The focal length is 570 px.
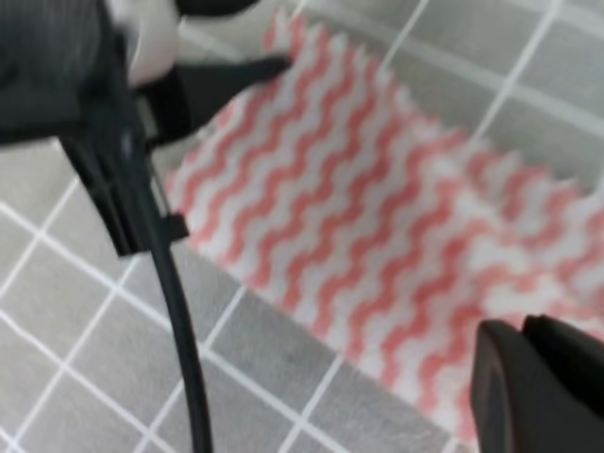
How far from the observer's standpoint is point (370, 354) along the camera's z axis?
0.222 metres

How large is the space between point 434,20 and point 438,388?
0.484 ft

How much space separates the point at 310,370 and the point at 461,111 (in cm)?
11.8

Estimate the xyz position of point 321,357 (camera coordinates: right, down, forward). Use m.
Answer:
(0.011, 0.044, 0.224)

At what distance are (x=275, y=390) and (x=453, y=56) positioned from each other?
0.151 m

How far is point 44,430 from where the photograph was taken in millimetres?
243

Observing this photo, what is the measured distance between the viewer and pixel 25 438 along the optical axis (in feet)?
0.803

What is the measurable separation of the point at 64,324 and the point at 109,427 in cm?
4.8

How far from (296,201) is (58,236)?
10.8 centimetres

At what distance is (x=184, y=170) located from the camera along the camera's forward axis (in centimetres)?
25.2

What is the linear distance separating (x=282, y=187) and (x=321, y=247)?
31 millimetres

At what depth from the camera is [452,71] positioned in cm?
23.3

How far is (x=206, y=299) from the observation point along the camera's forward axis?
0.778 ft

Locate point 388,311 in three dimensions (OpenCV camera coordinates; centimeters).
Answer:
(3.7, 2.7, 22.3)

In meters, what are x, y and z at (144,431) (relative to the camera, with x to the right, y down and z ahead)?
(-0.059, 0.076, 0.234)

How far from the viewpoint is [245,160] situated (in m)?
0.247

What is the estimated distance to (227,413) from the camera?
22.6cm

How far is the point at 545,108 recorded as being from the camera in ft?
0.730
